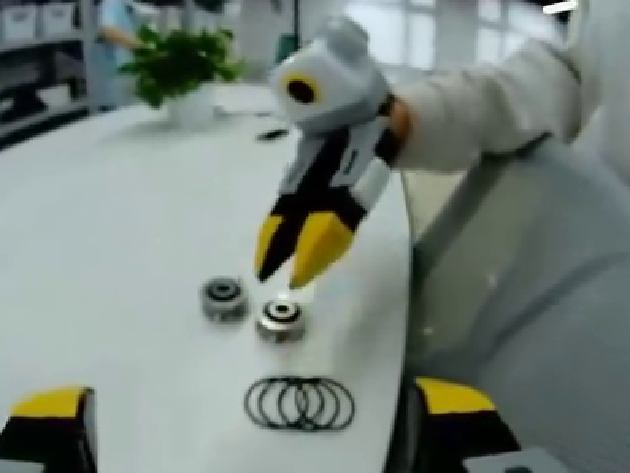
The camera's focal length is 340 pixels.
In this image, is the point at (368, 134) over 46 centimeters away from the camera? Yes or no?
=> no
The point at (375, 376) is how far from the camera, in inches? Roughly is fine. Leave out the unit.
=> 9
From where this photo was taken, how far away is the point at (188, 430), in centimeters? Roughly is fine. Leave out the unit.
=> 18
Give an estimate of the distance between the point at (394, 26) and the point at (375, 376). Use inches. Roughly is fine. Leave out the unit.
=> 190
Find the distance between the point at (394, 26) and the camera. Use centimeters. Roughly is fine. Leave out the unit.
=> 390
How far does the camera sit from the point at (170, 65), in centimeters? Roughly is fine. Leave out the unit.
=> 74
